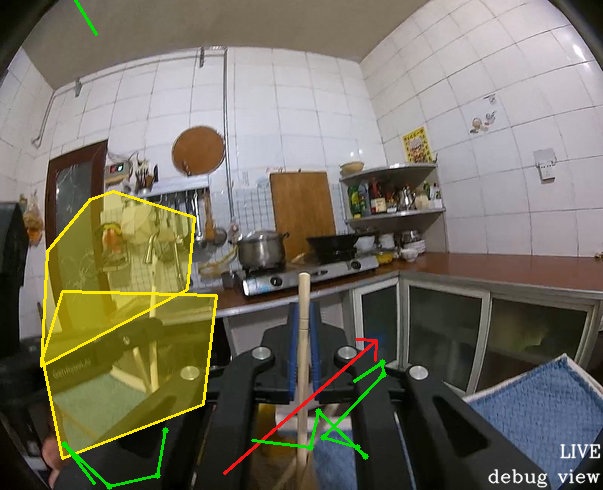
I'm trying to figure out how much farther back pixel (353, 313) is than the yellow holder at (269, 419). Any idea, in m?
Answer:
roughly 0.953 m
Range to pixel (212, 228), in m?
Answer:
roughly 1.302 m
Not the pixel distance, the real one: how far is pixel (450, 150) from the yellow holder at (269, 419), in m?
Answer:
roughly 1.694 m
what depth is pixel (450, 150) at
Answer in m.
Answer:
roughly 1.230 m
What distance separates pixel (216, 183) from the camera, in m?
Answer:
roughly 1.375 m
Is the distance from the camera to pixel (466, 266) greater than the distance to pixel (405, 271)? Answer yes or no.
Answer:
no
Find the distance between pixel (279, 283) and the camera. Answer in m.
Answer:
roughly 1.005 m
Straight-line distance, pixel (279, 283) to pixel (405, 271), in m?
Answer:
roughly 0.648 m
